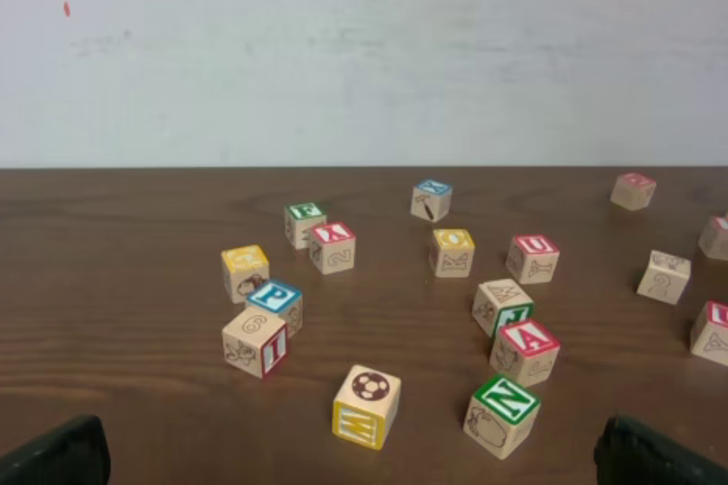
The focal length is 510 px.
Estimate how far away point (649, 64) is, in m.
0.599
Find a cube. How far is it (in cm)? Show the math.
Position in the image: (367, 400)
Endpoints: (353, 442), (377, 371)
Span in pixels = sqrt((377 - 353)^2 + (442 - 371)^2) = 75 px
True span ≈ 4.2 cm
Depth = focal length * true span / span in pixels = 510 * 4.2 / 75 = 28.6 cm
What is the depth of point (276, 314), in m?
0.334
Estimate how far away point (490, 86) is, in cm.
58.9
